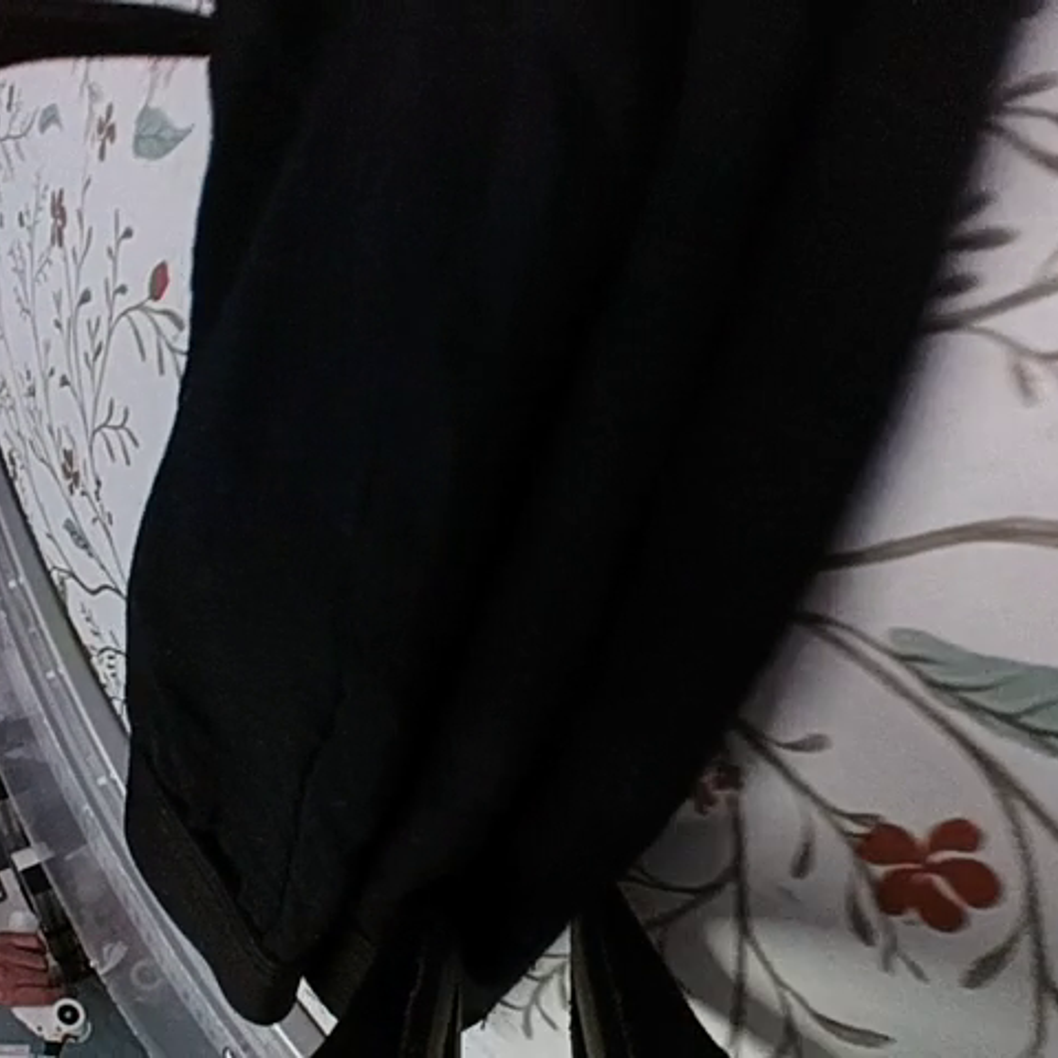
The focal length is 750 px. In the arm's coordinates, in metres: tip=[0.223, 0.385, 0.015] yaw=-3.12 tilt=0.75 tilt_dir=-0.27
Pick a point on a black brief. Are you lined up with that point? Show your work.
Black brief: at (523, 441)
Spot straight below the gripper: (514, 908)
Gap right in the image ≈ 0.003 m
Gap up in the image ≈ 0.063 m
Image right, in the arm's axes = (cos(yaw), sin(yaw)) = (cos(-3.12), sin(-3.12)) = (-1.000, -0.022)
Image up, in the arm's axes = (-sin(yaw), cos(yaw)) = (0.022, -1.000)
Move = gap right · image right + gap up · image up = 0.003 · (-1.000, -0.022) + 0.063 · (0.022, -1.000) = (-0.002, -0.063) m
New position = tip + move = (0.223, 0.385) + (-0.002, -0.063) = (0.221, 0.322) m
Distance to move = √((-0.002)² + (-0.063)²) = 0.063 m
Lined up (within 0.02 m)? 0.063 ≥ 0.02, so no
